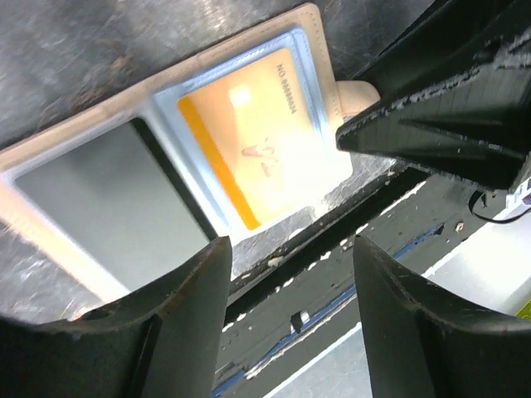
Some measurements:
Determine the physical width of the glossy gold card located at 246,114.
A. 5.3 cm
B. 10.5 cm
A.
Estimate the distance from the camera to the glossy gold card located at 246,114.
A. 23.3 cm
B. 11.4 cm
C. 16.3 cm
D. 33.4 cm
C.
